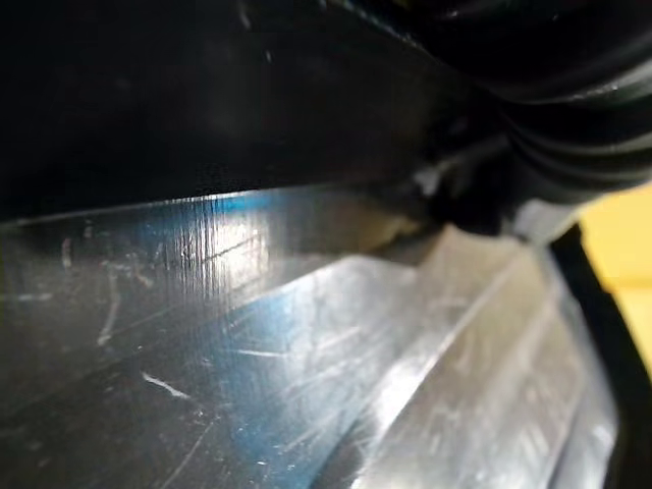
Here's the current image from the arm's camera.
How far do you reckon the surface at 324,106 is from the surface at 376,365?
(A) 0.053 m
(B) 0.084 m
B

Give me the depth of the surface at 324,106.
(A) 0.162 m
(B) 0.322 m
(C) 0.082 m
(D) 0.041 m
C

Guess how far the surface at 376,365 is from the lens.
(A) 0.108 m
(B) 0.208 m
A

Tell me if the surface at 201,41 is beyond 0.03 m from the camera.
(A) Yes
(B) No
A

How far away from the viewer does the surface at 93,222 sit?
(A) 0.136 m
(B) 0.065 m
B

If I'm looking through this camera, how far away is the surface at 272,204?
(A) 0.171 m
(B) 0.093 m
B

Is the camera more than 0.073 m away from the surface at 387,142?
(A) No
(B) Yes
B

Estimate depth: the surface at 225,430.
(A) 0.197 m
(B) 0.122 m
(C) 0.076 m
C

